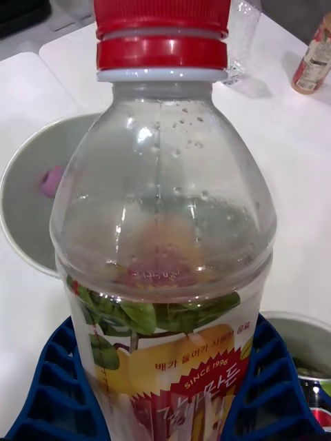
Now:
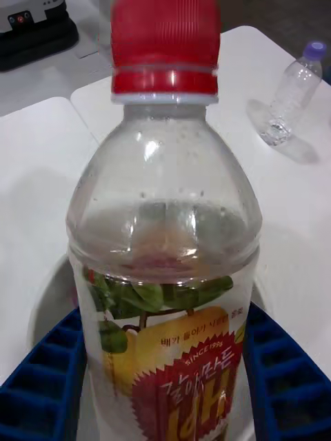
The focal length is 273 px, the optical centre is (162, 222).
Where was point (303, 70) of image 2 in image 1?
[242, 3]
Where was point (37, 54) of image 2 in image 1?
[10, 28]
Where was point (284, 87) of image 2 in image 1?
[230, 23]
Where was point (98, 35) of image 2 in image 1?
[71, 6]
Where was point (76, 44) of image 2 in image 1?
[50, 17]
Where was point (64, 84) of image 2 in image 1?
hidden
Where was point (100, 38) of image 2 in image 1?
[73, 9]
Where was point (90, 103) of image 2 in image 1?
[59, 58]
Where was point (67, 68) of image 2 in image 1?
[42, 43]
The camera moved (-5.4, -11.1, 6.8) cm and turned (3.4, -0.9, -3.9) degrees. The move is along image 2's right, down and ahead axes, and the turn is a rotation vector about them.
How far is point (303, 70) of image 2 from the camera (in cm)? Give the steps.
In image 1: (242, 3)
Lens distortion: too large to triangulate
Estimated depth ~ 47.1 cm
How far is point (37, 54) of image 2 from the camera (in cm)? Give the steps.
In image 1: (10, 28)
Lens distortion: too large to triangulate
Estimated depth ~ 199.9 cm
